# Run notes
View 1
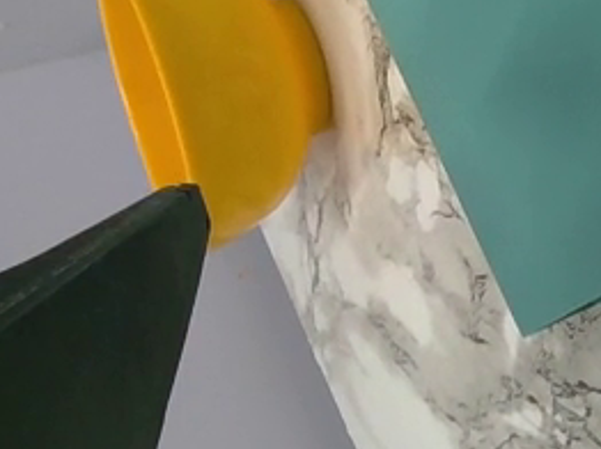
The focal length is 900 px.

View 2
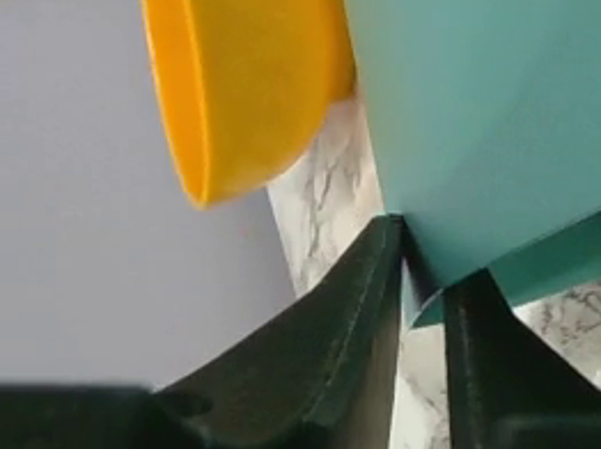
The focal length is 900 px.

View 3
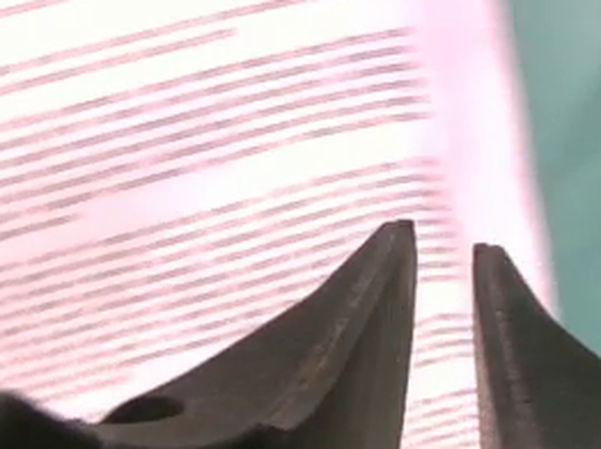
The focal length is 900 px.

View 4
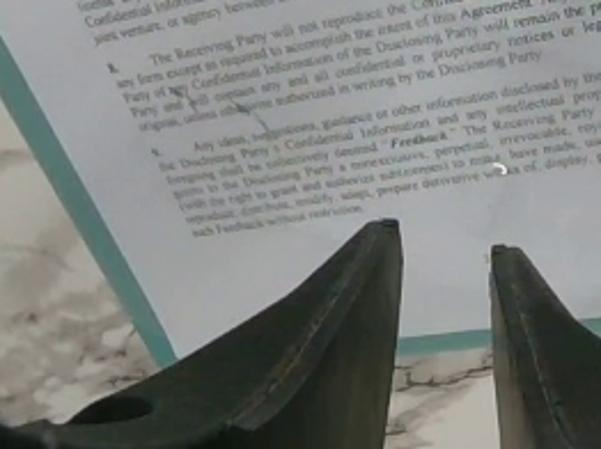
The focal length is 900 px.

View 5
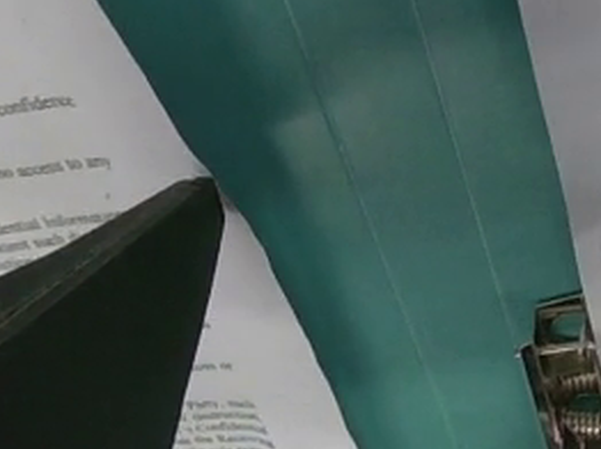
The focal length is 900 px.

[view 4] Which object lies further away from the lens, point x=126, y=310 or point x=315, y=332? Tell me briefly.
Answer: Farther: point x=126, y=310
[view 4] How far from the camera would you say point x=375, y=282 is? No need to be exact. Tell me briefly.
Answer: Approximately 5 inches.
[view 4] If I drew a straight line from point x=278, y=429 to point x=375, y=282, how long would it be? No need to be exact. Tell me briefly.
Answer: Just about 2 inches.
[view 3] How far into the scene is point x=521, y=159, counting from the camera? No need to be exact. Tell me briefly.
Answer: Close to 9 inches.
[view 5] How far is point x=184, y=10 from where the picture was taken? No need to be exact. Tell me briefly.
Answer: Roughly 6 inches.
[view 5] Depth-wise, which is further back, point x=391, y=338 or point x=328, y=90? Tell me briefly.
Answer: Point x=391, y=338 is farther.
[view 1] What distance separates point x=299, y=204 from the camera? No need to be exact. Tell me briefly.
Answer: 16 inches.
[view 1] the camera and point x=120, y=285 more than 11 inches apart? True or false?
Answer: false
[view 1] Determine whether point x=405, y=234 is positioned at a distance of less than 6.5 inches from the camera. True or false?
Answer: false
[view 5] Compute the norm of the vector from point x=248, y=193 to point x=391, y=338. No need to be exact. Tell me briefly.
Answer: Around 2 inches, point to point.
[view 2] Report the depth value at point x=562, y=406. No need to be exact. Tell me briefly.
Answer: 3 inches or so.
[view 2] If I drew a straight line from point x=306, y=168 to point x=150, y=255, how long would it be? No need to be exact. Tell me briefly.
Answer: Close to 5 inches.
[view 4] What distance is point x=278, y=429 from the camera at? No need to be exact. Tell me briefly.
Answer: Around 3 inches.
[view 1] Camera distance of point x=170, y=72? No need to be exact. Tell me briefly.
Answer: I'd say 11 inches.
